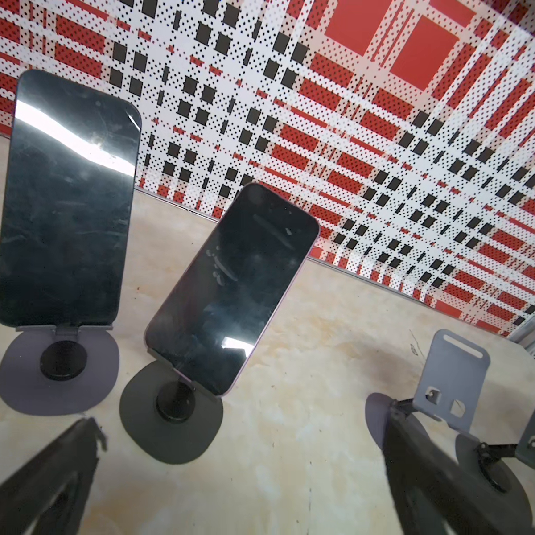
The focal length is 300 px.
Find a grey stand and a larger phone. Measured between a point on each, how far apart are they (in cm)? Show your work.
Grey stand: at (36, 394), depth ≈ 22.0 cm
Larger phone: at (211, 318), depth ≈ 21.6 cm
Gap across the image ≈ 13.9 cm
Depth gap = 22.0 − 21.6 = 0.4 cm
Distance = √(gap across the image² + depth gap²) = √(13.9² + 0.4²) = 13.9 cm
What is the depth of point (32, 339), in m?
0.25
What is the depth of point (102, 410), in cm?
23.0
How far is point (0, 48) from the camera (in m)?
0.45
